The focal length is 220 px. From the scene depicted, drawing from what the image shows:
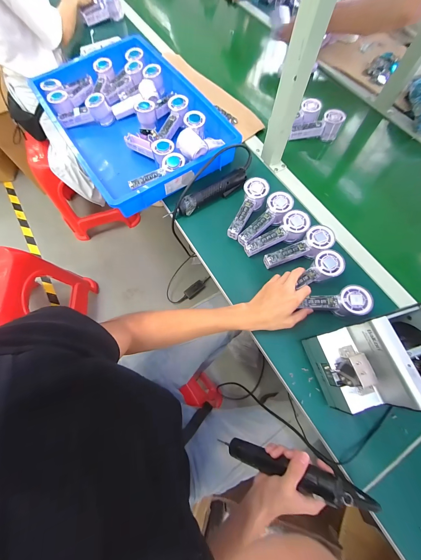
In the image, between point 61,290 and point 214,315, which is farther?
point 61,290

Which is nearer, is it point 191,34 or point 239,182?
point 239,182

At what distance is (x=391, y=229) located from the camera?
1056mm

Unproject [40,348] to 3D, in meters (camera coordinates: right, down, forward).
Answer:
(-0.125, 0.051, 0.165)

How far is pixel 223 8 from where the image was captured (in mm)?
1373

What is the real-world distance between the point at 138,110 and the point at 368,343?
0.77 m

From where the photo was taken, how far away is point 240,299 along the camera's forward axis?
48.3 cm

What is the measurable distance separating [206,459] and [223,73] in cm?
236.5

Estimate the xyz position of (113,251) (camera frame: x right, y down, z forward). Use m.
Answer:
(-0.624, -0.183, 1.439)

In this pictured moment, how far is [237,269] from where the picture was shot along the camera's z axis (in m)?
0.51

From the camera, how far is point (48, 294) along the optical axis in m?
1.31

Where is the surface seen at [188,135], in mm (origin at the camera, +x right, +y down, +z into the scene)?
(-51, -342, 527)

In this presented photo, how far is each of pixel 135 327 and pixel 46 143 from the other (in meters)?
1.16

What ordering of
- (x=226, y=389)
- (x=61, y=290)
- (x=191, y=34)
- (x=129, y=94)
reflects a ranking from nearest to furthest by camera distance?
(x=129, y=94) → (x=226, y=389) → (x=61, y=290) → (x=191, y=34)

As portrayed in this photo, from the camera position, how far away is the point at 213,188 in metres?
0.55

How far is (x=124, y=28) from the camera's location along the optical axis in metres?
0.95

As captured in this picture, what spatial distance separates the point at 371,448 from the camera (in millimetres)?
405

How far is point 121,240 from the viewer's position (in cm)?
146.3

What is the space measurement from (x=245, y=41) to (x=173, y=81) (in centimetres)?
133.8

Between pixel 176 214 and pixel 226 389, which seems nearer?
pixel 176 214

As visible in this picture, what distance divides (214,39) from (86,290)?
187.4 cm

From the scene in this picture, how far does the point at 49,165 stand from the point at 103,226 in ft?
1.50

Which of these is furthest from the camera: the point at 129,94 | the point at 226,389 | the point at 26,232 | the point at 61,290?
the point at 26,232
